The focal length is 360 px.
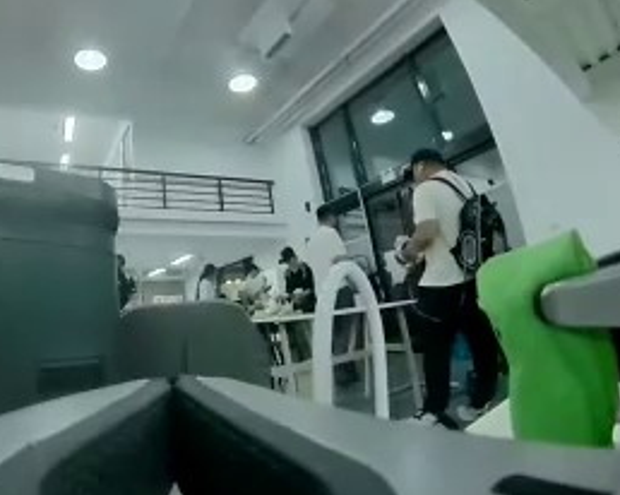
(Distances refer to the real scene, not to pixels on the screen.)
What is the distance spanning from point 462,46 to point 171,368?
5051mm

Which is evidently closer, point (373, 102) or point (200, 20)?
point (200, 20)

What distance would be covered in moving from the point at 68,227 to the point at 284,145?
649.2cm

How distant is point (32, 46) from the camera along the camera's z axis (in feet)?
11.268

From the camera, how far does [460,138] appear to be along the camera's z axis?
485.0 cm

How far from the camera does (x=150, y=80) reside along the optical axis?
193.34 inches

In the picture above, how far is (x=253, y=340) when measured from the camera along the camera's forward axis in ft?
2.738

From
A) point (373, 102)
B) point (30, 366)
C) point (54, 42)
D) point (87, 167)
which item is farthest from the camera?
point (373, 102)

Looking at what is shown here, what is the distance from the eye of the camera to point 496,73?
412.3 centimetres

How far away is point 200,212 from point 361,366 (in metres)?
3.957

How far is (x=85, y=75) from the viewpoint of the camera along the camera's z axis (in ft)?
14.103

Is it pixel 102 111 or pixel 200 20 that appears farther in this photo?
pixel 102 111

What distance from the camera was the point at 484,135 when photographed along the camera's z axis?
459.8 centimetres

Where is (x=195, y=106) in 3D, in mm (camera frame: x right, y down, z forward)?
(-1893, -2492, 5846)

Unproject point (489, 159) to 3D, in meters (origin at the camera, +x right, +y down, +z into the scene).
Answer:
(2.315, -1.040, 4.676)

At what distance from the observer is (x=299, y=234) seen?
659.3 centimetres

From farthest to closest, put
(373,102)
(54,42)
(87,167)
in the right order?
(373,102)
(87,167)
(54,42)

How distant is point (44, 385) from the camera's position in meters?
0.406

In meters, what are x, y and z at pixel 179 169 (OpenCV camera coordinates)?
(-2.184, -1.344, 5.812)

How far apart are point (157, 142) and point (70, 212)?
5.898m

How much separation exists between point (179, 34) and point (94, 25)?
1195 millimetres

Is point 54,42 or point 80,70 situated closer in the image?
point 54,42

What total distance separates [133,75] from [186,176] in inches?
75.54
